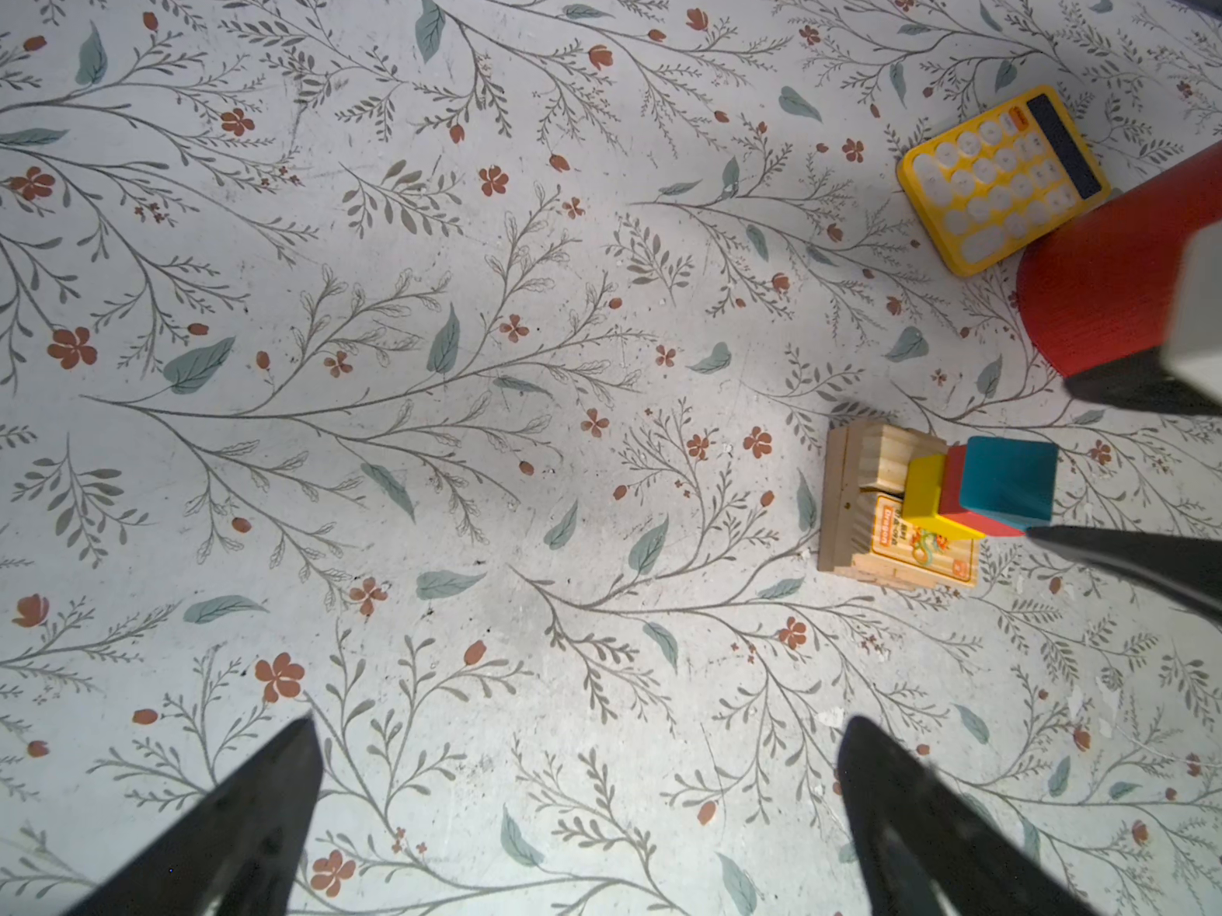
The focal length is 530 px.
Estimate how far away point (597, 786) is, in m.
0.24
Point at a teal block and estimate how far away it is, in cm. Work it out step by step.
Location: (1010, 467)
Endpoints: (1003, 523), (1012, 439)
Apparent size = √((1012 - 1003)² + (523 - 439)²) = 84 px
True size ≈ 3.3 cm
Depth = focal length × true size / apparent size = 530 × 3.3 / 84 = 20.8 cm
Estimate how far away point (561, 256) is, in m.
0.29
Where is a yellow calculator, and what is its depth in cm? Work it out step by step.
Location: (1005, 175)
Endpoints: (969, 120), (1035, 237)
Apparent size = √((1035 - 969)² + (237 - 120)²) = 134 px
True size ≈ 8.4 cm
Depth = focal length × true size / apparent size = 530 × 8.4 / 134 = 33.2 cm
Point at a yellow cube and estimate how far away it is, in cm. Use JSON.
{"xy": [927, 471], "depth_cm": 24.5}
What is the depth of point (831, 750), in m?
0.27
